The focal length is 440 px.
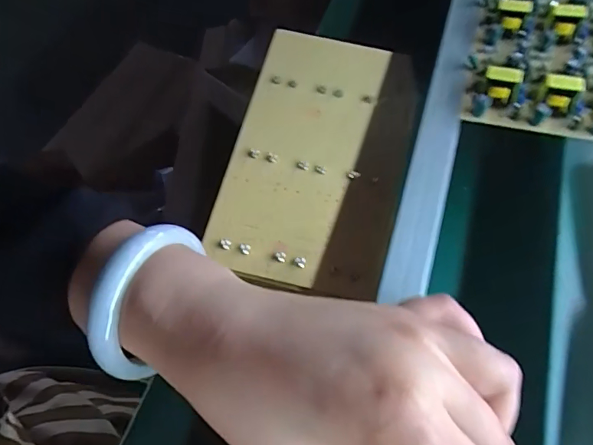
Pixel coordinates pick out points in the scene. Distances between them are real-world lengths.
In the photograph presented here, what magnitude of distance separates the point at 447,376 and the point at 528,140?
23.8cm

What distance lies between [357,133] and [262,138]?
0.070 meters

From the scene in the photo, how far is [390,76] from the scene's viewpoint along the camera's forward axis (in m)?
0.349

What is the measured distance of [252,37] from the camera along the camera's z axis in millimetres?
1130

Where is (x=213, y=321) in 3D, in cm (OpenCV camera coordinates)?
(-3.1, 3.8, 16.8)

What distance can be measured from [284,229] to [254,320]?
119 millimetres

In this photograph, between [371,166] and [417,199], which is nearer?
[417,199]

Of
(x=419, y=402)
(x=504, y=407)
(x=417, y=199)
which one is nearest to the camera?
(x=419, y=402)

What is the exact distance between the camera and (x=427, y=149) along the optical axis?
27.8 centimetres

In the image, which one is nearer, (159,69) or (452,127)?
(452,127)

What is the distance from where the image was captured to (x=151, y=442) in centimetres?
25.2

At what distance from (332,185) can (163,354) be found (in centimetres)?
16.7

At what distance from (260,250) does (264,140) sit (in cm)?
8.3

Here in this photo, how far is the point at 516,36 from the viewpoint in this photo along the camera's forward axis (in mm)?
320

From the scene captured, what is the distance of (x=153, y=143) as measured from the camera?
120.4cm

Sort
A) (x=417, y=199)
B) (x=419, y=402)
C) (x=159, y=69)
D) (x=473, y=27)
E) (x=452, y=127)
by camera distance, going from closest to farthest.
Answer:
(x=419, y=402), (x=417, y=199), (x=452, y=127), (x=473, y=27), (x=159, y=69)

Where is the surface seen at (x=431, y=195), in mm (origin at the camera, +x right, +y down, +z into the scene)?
(80, -16, 261)

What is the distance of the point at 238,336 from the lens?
0.533 feet

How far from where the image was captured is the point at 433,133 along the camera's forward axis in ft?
0.936

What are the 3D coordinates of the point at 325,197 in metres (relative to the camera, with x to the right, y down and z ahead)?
(0.019, -0.017, 0.296)

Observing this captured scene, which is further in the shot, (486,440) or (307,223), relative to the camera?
(307,223)

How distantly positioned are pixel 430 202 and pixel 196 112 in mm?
1241

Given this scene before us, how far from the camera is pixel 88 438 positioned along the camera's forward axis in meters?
0.345
